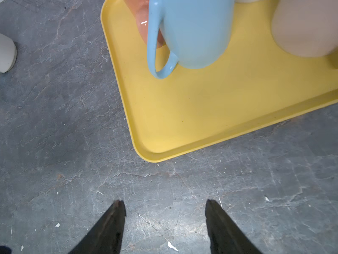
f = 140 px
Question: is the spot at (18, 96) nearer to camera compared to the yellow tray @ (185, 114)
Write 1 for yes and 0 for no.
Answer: 0

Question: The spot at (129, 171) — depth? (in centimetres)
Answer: About 21.8 cm

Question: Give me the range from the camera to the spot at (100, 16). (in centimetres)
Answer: About 25.7 cm

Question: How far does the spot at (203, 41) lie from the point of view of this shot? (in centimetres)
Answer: About 14.6 cm

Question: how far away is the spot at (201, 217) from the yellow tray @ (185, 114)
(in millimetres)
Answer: About 125 mm

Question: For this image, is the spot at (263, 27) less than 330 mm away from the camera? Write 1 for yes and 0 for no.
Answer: 1

